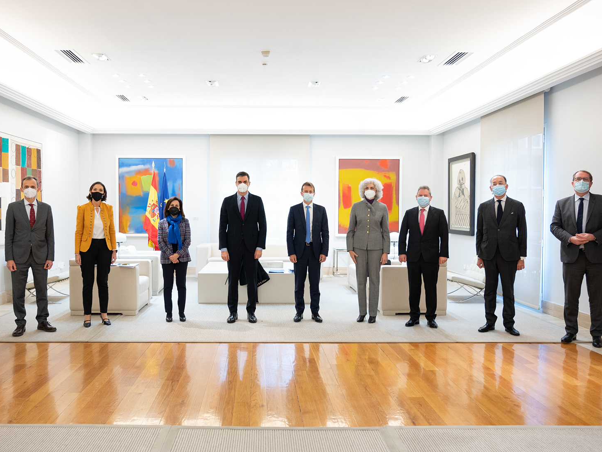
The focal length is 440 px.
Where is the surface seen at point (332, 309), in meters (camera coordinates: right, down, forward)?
(0.43, 1.17, 6.25)

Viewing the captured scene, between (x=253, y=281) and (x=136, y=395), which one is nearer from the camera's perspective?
(x=136, y=395)

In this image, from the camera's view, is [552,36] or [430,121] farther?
[430,121]

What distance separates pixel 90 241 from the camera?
497 cm

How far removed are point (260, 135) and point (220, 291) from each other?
4.41 m

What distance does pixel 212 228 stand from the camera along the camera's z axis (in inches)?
385

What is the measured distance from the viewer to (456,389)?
137 inches

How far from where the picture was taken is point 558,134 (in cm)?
605

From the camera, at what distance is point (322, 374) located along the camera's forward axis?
12.1 feet

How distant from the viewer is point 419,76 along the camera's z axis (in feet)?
23.8

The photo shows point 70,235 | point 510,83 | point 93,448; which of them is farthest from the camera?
point 70,235

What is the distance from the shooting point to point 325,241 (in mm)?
5567

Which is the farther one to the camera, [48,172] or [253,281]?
[48,172]

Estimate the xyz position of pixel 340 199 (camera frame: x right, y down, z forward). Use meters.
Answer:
(0.88, -0.61, 10.05)

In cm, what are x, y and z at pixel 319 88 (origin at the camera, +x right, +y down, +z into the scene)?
(32, -247, 789)

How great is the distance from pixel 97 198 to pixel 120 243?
232 cm

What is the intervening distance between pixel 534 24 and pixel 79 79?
21.9ft

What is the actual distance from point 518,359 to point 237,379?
2.65 meters

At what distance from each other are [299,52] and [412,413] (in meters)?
4.76

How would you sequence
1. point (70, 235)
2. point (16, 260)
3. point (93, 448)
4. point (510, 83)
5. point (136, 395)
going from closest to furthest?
point (93, 448) < point (136, 395) < point (16, 260) < point (510, 83) < point (70, 235)

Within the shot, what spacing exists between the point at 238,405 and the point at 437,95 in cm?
736

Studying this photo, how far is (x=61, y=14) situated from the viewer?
464 centimetres

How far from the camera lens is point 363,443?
8.51 feet
